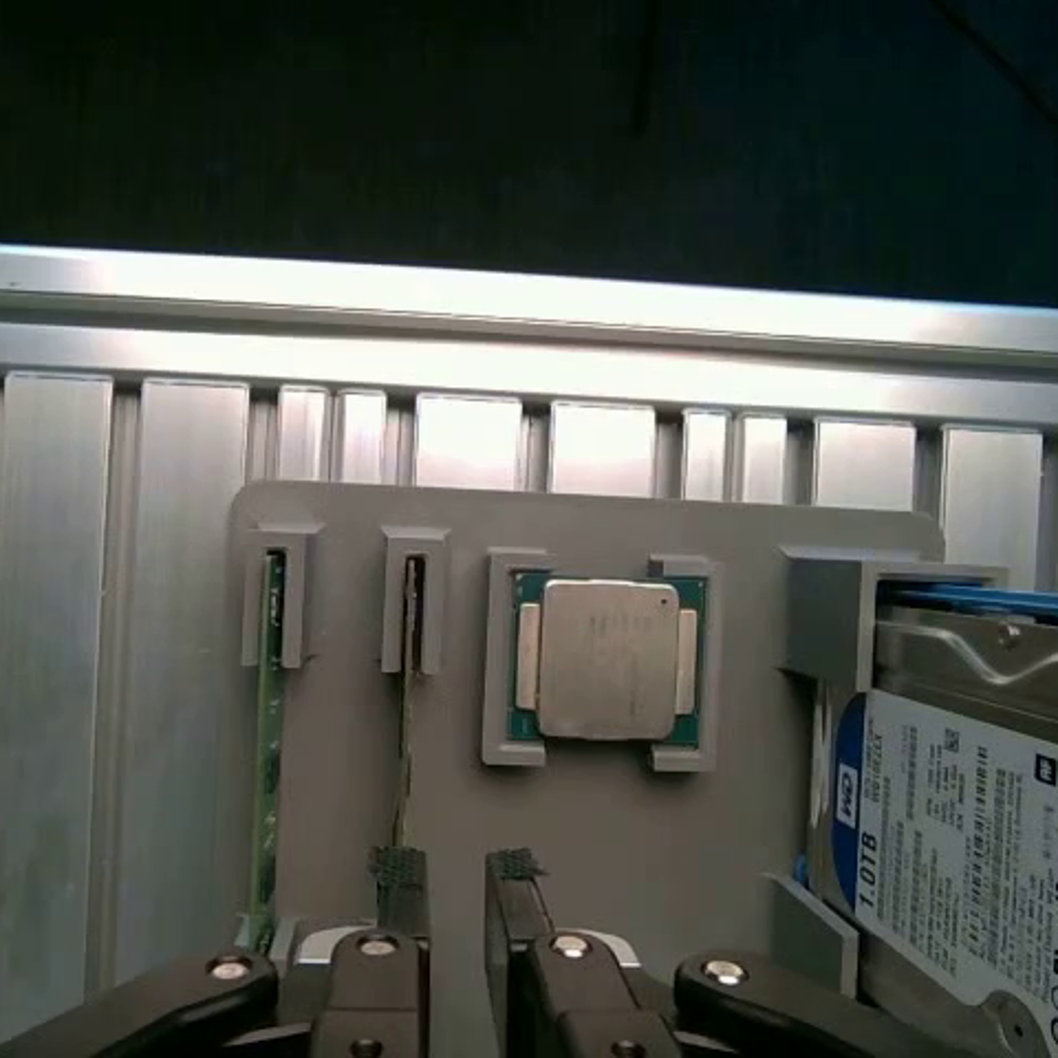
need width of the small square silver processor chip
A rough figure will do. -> 4 cm.
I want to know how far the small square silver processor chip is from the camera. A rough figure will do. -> 24 cm.
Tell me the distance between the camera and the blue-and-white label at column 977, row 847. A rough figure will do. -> 18 cm.
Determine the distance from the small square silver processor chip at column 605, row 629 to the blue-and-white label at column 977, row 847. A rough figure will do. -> 10 cm.
